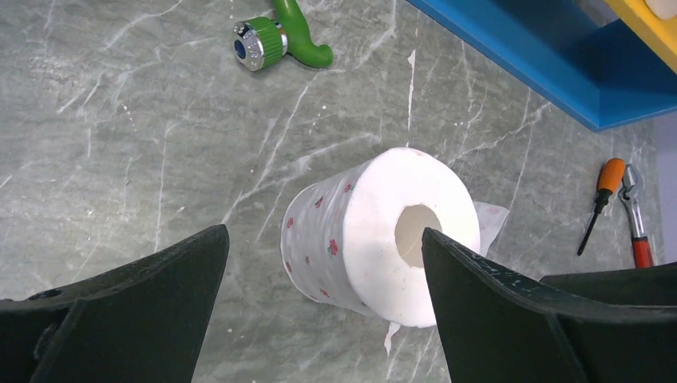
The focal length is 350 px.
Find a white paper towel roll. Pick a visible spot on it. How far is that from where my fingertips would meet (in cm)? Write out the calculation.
Where the fingertips would meet: pixel (323, 234), depth ≈ 14.9 cm
White paper towel roll: pixel (358, 217), depth ≈ 19.4 cm
Forward = object depth − fingertip depth = 19.4 − 14.9 = 4.5 cm
Right of the fingertips ≈ 1.8 cm
Down from the fingertips ≈ -0.4 cm
Total distance = √(forward² + right² + down²) = √(4.5² + 1.8² + (-0.4)²) = 4.9 cm
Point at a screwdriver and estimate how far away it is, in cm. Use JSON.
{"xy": [614, 167], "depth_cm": 53.7}
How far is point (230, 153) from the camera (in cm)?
28.0
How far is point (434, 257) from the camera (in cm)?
13.1
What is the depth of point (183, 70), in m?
0.272
